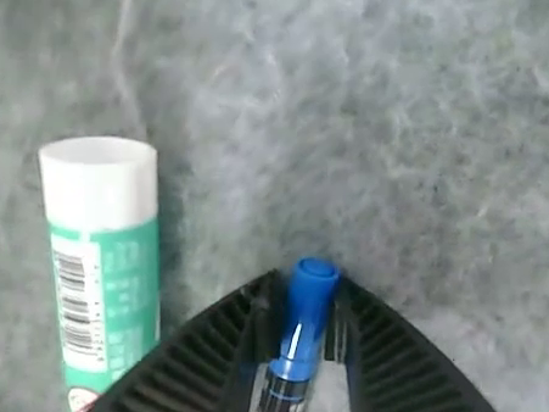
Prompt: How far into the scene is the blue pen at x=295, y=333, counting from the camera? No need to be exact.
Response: 0.11 meters

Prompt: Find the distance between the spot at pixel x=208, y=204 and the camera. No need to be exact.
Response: 0.12 meters

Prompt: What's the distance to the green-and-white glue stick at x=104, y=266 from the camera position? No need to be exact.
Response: 0.11 meters

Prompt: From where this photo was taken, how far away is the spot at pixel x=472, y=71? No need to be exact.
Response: 0.10 meters

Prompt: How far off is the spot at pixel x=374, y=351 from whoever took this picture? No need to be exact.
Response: 0.10 meters

